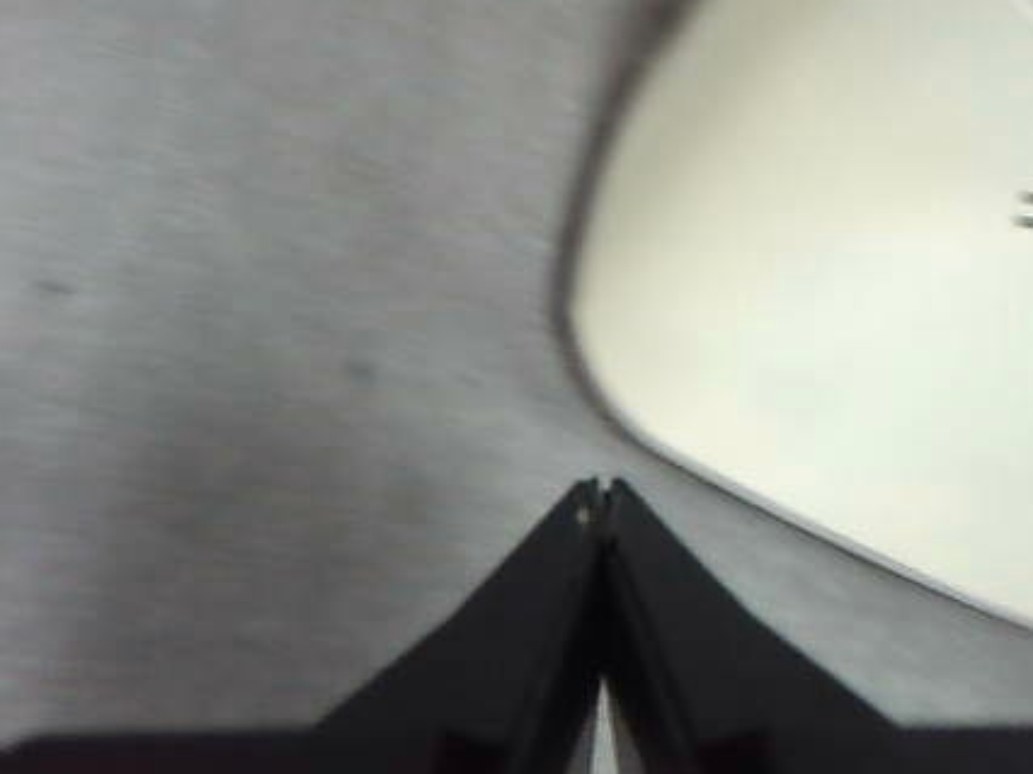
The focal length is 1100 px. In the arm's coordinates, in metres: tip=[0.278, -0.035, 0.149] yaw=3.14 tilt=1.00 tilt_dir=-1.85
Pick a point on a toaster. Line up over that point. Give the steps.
Toaster: pixel (946, 319)
Spot straight below the gripper: (349, 743)
Offset right in the image ≈ 0.079 m
Offset up in the image ≈ 0.058 m
Image right, in the arm's axes = (cos(yaw), sin(yaw)) = (cos(3.14), sin(3.14)) = (-1.000, 0.002)
Image up, in the arm's axes = (-sin(yaw), cos(yaw)) = (-0.002, -1.000)
Move = offset right × image right + offset up × image up = 0.079 × (-1.000, 0.002) + 0.058 × (-0.002, -1.000) = (-0.079, -0.058) m
Goal = tip + move = (0.278, -0.035) + (-0.079, -0.058) = (0.199, -0.093) m
Length of the move = √((-0.079)² + (-0.058)²) = 0.098 m
Lined up already (within 0.02 m)? 0.098 ≥ 0.02, so no
